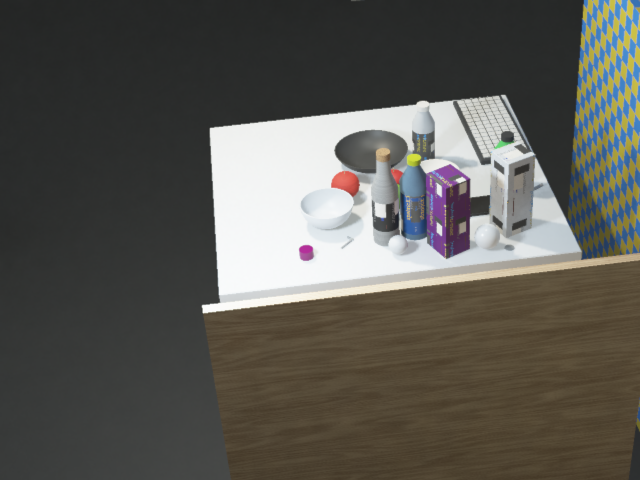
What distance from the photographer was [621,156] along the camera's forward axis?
9.144 feet

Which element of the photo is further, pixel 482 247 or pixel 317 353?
pixel 482 247

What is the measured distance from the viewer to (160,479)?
288.1 centimetres

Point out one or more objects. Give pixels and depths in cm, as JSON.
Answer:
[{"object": "keyboard", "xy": [487, 124], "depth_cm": 291.8}, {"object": "bowl", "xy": [364, 149], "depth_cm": 288.0}]

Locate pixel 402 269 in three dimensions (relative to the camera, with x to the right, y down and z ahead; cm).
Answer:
(17.9, 6.4, 249.1)

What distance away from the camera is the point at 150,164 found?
13.382ft

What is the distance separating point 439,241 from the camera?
250.6 cm

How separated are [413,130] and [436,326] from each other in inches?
31.45

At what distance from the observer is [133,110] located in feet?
14.435

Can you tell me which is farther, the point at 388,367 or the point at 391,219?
the point at 391,219

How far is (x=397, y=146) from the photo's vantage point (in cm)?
285.3

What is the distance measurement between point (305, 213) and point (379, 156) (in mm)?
251

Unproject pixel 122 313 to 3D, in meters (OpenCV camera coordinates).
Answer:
(-0.589, 0.219, 3.419)

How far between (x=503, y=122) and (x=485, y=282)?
0.980 m

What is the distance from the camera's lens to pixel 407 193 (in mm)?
2503

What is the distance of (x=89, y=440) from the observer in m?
3.007

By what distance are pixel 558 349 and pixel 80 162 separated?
241.8cm

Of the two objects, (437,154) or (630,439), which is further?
(437,154)
